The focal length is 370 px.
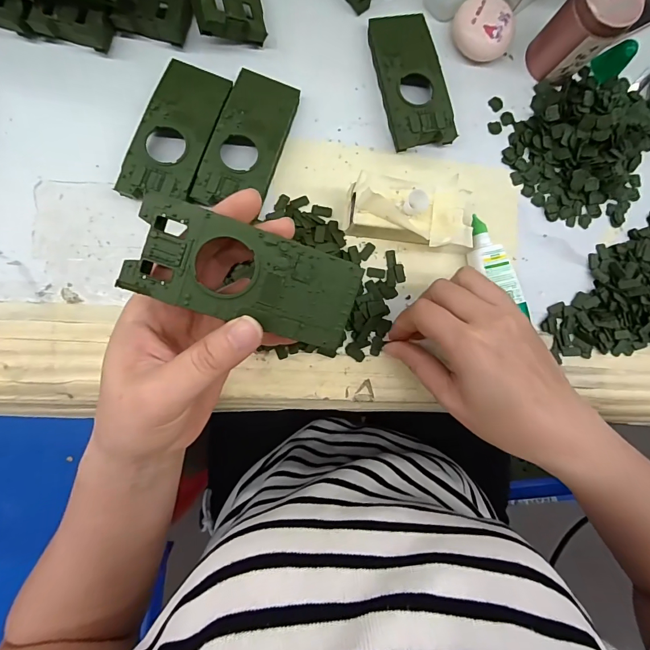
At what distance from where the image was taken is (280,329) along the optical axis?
0.182 metres

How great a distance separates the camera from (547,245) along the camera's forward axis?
296 millimetres

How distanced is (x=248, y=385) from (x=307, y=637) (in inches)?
5.68

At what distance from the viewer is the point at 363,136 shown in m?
0.281

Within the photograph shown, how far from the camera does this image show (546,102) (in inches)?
11.61

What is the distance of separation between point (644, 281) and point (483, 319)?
7.21 inches

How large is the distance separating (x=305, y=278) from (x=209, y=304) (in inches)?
1.80

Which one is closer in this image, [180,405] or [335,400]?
[180,405]

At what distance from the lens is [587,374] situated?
0.293m

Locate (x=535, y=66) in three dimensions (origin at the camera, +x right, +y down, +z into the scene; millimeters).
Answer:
(176, -215, 292)

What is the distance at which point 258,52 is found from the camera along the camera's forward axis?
27.1cm

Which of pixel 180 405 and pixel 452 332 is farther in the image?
pixel 452 332

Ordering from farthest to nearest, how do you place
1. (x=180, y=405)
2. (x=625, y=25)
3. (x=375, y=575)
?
(x=625, y=25)
(x=375, y=575)
(x=180, y=405)

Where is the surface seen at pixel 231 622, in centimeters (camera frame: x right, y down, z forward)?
(-4.2, 13.6, 18.0)

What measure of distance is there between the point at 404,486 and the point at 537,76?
1.184 feet

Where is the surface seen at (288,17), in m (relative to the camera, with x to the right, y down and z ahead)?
(-0.028, -0.239, 0.276)

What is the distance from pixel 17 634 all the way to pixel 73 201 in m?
0.294

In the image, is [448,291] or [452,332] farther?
[448,291]

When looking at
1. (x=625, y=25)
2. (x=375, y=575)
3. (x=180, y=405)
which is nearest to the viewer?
(x=180, y=405)

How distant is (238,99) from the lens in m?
0.257

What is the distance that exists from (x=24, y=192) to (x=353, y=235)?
23.2 cm

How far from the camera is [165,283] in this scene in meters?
0.166

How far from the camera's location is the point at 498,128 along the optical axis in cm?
29.2
